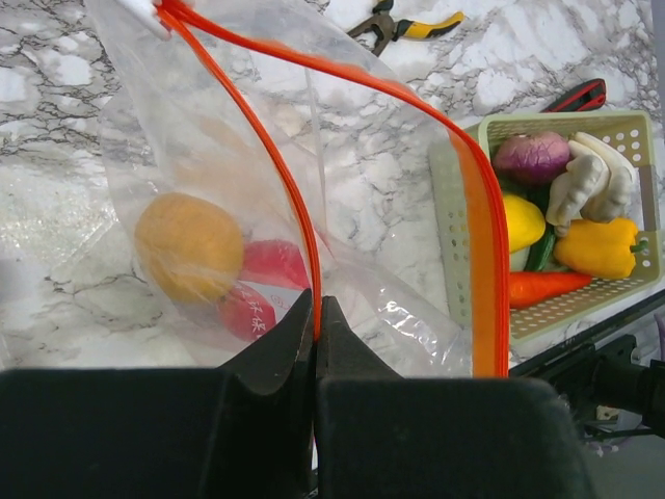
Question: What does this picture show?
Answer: A robot gripper is at a clear plastic bag with orange edging that has a round yellow-orange item and a pink item in it, on a marble-patterned surface beside a basket of vegetables and a pair of pliers.

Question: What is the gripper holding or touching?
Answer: The orange edge of a clear plastic bag.

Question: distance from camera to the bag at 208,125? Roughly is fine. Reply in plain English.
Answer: The z-distance from the camera to the bag at 208,125 is 32 cm.

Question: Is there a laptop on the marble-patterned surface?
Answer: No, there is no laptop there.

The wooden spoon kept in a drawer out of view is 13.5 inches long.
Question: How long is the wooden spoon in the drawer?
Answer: The wooden spoon is 13.5 inches long.

